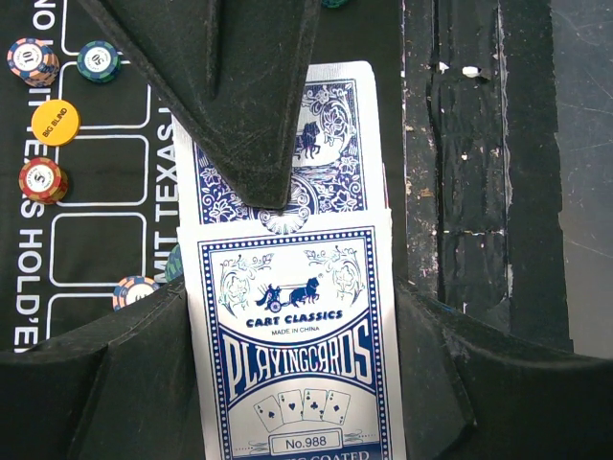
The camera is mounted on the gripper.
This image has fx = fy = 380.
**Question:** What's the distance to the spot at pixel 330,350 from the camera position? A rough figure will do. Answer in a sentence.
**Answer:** It's about 12 cm away.

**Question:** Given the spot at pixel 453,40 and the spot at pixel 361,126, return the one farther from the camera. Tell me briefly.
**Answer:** The spot at pixel 453,40, by depth.

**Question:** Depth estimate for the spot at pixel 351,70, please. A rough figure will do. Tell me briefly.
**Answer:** Somewhere near 12 cm.

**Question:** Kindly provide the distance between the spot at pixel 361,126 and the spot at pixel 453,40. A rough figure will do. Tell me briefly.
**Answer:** Straight line: 35 cm.

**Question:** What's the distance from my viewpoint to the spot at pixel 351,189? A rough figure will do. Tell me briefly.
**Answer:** Somewhere near 12 cm.

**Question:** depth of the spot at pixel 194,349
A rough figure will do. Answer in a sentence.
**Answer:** It's 11 cm away.

